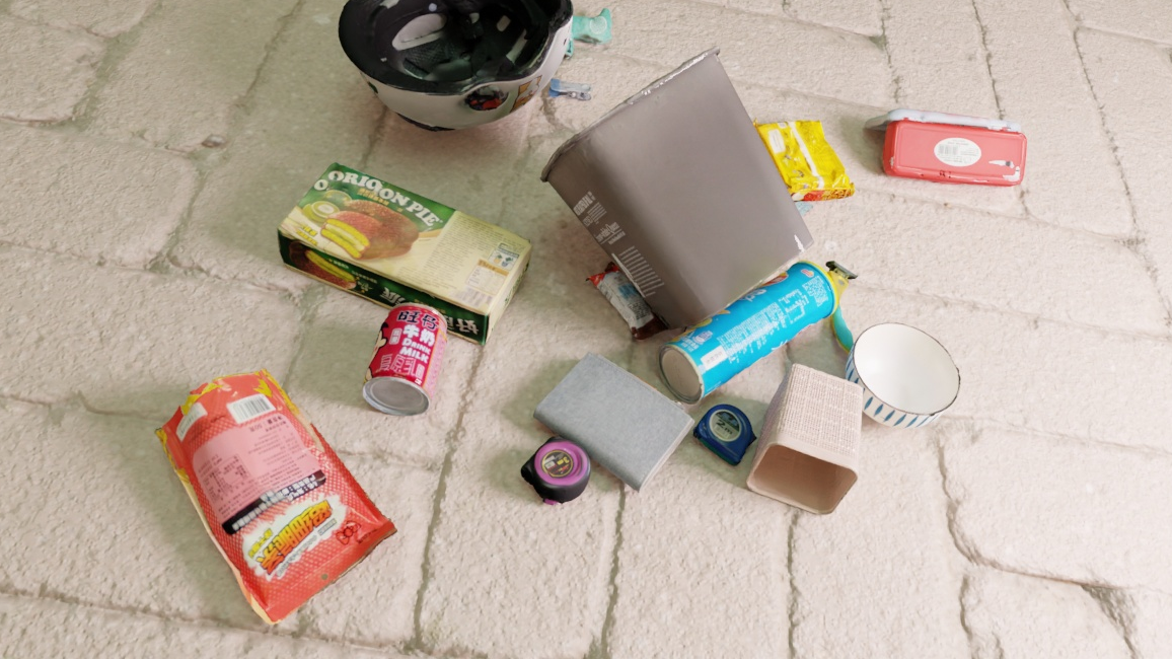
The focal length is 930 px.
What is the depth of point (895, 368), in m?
0.956
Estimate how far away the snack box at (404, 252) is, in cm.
98.4
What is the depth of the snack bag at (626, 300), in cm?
101.9
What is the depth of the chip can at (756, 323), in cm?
99.6
